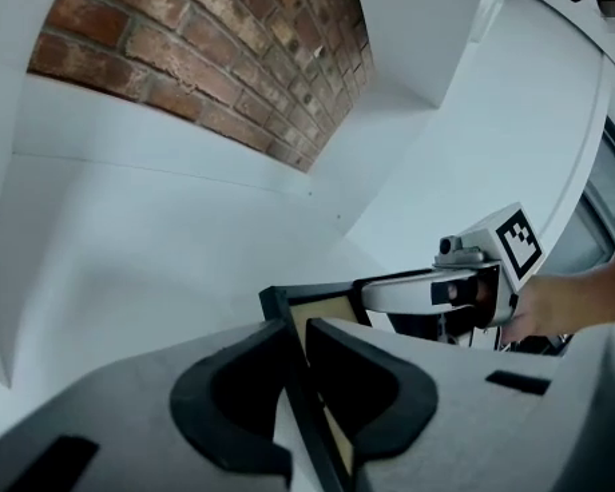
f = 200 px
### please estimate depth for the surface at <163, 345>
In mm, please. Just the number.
110

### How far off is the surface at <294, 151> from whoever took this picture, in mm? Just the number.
681

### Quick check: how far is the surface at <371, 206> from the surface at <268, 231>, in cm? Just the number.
40.4

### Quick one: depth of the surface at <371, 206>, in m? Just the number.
0.622

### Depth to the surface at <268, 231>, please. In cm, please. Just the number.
33.9

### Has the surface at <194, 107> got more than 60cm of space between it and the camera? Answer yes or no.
No.

